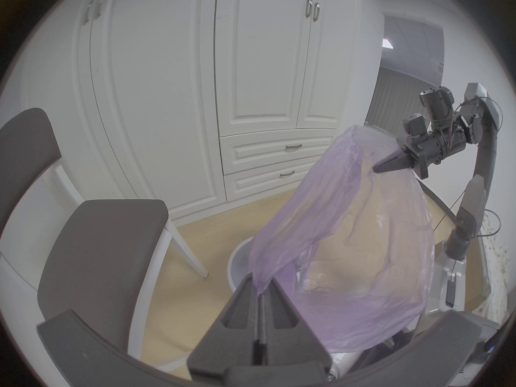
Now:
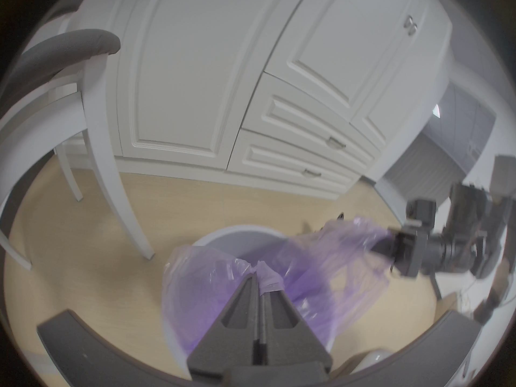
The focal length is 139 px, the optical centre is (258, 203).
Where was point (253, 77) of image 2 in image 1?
[215, 143]
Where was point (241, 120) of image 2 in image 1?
[221, 171]
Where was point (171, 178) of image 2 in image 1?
[194, 222]
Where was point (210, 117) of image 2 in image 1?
[202, 179]
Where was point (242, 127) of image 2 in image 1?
[224, 174]
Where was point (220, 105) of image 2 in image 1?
[204, 169]
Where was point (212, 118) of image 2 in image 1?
[203, 178]
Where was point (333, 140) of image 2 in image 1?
[289, 147]
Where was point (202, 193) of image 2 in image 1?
[218, 223]
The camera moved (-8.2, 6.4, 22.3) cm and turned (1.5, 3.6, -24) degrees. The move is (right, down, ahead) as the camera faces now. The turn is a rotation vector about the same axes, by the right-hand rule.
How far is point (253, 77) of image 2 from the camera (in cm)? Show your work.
Same point in image 1: (215, 143)
Lens distortion: too large to triangulate
Depth ~ 29.9 cm
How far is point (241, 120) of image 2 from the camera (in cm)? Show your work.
Same point in image 1: (221, 171)
Lens distortion: too large to triangulate
Depth ~ 39.6 cm
